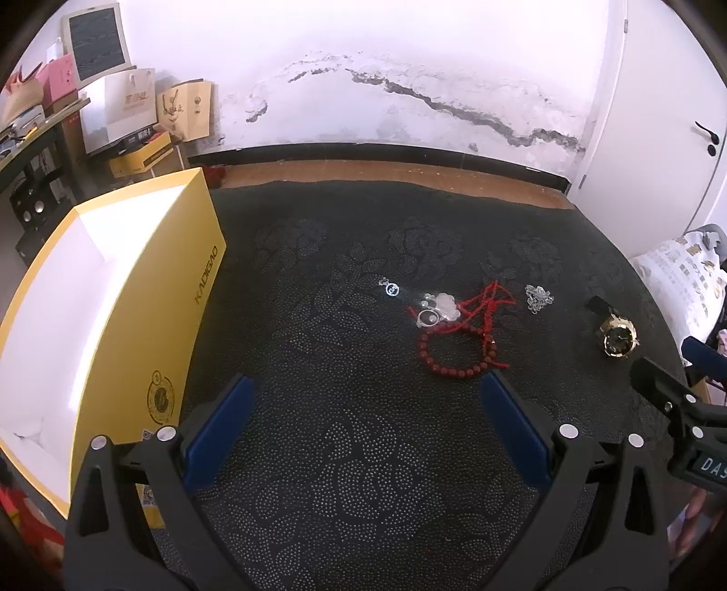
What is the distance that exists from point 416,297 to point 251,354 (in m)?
0.163

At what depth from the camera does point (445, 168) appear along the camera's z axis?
1.450 meters

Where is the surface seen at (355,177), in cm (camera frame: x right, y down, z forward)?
(-5.0, -58.4, 131.0)

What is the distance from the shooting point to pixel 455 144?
4.459ft

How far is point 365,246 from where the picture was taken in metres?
0.315

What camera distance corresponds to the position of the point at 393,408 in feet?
0.663

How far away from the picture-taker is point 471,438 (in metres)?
0.186

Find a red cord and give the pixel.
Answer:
(487, 303)

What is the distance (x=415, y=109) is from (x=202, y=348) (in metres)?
1.485

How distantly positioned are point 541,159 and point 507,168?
26.7 cm

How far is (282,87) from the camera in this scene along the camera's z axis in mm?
1100

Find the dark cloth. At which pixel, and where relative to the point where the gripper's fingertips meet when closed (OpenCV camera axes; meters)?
(345,477), offset (-0.014, 0.094, 0.036)

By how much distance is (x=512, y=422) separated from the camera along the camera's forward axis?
0.258 ft

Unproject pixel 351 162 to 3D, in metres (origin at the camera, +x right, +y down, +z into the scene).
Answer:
(-0.076, -0.733, 1.425)

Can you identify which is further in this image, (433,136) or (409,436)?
(433,136)

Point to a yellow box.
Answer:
(92, 318)

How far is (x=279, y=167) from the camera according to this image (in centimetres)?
138.0

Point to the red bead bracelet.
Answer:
(457,353)

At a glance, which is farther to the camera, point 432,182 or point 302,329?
point 432,182

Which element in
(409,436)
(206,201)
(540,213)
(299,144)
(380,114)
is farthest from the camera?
(299,144)

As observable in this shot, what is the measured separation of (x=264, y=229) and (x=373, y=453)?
0.918 ft
